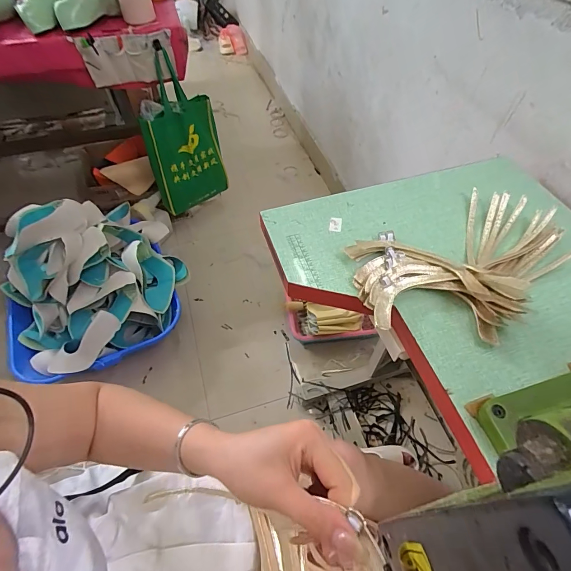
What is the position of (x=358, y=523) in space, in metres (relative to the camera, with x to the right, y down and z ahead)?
(0.045, 0.149, 0.217)

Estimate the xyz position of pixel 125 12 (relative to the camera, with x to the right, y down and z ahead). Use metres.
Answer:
(-0.518, -0.883, 1.123)

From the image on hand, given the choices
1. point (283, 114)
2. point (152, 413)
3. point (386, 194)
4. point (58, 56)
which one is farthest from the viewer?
point (283, 114)

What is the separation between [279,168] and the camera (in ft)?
6.125

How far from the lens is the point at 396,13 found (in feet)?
3.385

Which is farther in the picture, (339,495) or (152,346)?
(152,346)

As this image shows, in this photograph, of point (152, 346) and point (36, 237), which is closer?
point (36, 237)

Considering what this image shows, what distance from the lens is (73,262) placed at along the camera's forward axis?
1.037 m

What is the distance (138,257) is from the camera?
1.185 metres

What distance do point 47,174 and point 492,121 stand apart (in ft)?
7.375

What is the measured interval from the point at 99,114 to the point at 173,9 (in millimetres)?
937

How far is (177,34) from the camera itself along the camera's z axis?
3.594ft

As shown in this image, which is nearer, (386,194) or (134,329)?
(386,194)

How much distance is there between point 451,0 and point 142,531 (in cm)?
119.2

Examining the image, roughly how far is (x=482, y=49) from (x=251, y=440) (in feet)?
3.083

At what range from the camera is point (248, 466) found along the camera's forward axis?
25.5 cm

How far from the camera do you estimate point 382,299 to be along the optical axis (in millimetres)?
473

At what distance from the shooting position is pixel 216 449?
0.281 m

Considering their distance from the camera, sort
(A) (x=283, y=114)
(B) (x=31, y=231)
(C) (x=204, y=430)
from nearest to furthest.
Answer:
(C) (x=204, y=430), (B) (x=31, y=231), (A) (x=283, y=114)

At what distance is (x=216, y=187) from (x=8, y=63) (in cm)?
76.8

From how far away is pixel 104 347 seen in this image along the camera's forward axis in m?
1.058

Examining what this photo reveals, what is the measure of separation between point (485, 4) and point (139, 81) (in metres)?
1.020

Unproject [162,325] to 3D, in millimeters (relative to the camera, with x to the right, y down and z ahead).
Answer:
(-406, 132, 1150)
